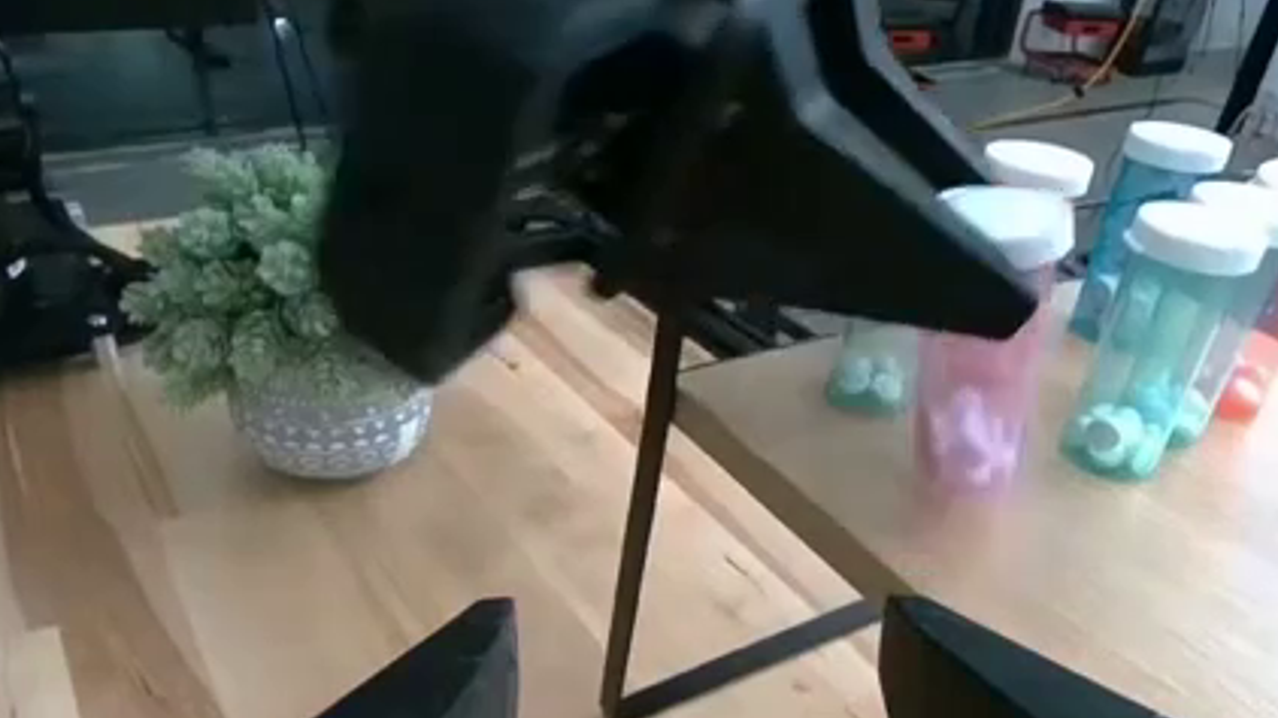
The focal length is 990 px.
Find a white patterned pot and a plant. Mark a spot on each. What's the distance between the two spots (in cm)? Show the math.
White patterned pot: pixel (322, 434), depth ≈ 42.7 cm
Plant: pixel (234, 310), depth ≈ 39.0 cm
Offset in the image plane ≈ 5.4 cm
Depth offset = 42.7 − 39.0 = 3.7 cm
Distance = √(offset in the image plane² + depth offset²) = √(5.4² + 3.7²) = 6.5 cm
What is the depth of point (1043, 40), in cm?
492.7
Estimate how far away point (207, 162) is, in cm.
41.7
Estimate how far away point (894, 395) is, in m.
0.26
